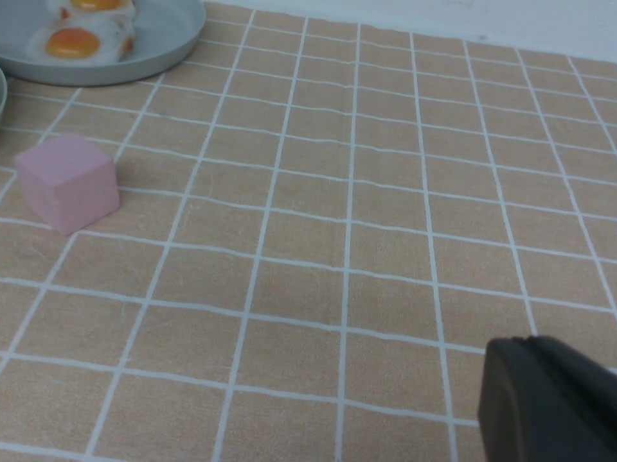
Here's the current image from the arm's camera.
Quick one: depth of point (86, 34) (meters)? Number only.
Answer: 0.432
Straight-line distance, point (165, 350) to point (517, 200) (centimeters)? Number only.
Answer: 23.7
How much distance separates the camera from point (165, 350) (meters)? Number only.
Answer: 0.258
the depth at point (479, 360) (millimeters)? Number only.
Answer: 276
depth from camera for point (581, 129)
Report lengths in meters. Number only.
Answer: 0.445
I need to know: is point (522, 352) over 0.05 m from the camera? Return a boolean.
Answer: true
